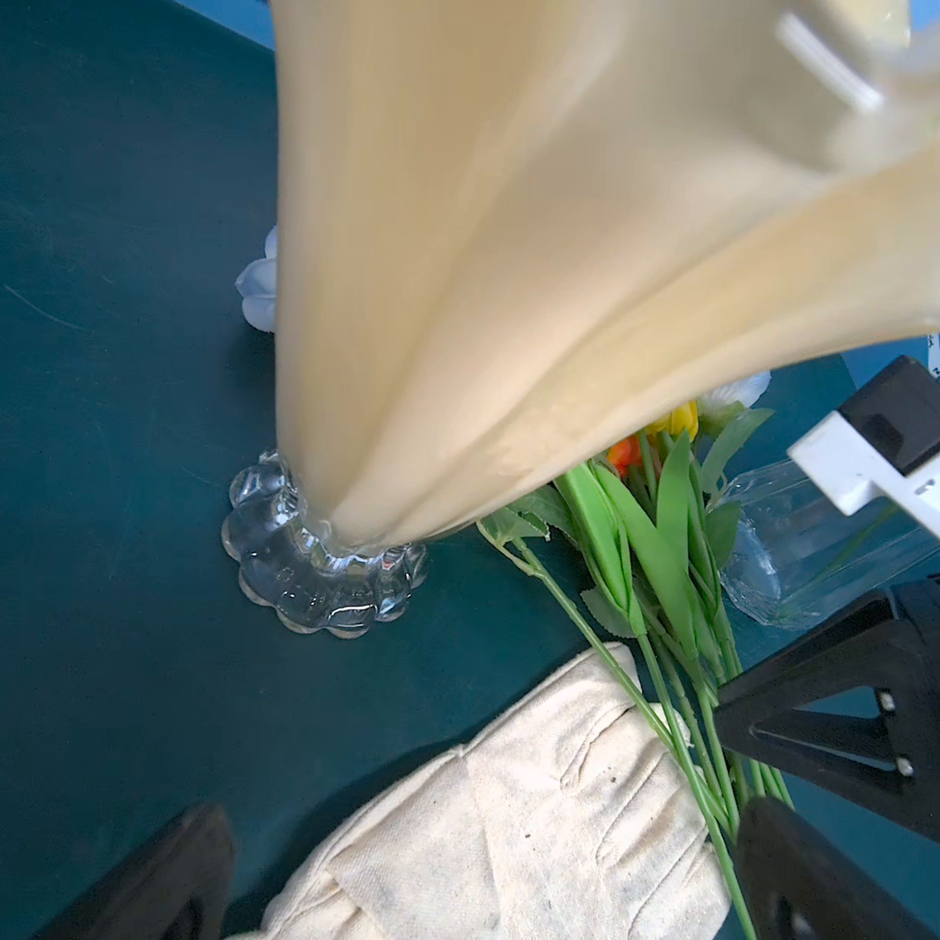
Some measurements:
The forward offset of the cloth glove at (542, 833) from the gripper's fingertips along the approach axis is 78 mm.
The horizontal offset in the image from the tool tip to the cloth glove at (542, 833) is 22 mm to the right.
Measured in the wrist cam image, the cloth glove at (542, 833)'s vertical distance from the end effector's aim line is 130 mm down.
